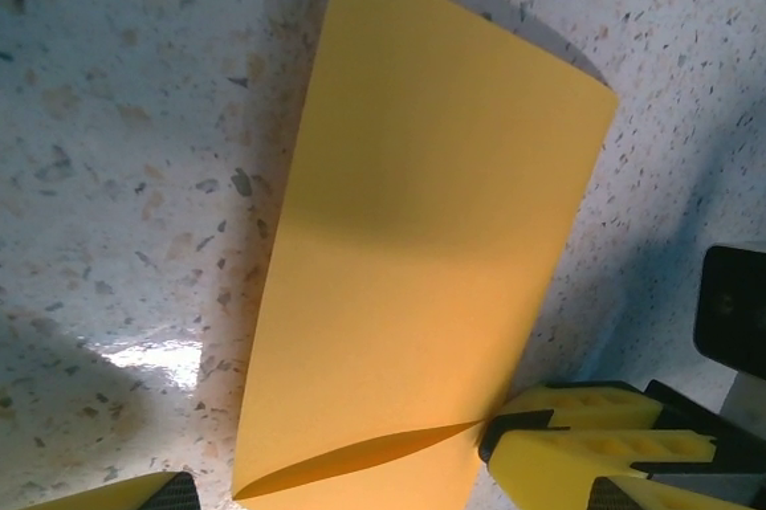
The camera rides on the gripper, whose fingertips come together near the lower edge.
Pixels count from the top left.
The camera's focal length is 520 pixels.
(1) How would the gripper need to translate, in its own coordinates, for its tips to touch the orange-yellow paper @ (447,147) (cm)? Answer in JSON. Positive means right and up and forward.
Solution: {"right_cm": 1.1, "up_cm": 5.5, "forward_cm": 4.1}
